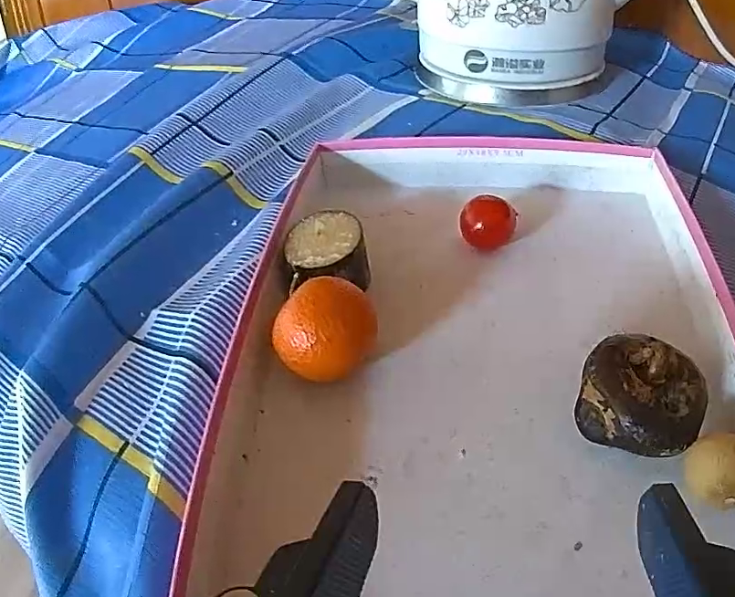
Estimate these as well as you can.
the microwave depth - not found
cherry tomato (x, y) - (487, 221)
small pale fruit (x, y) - (724, 468)
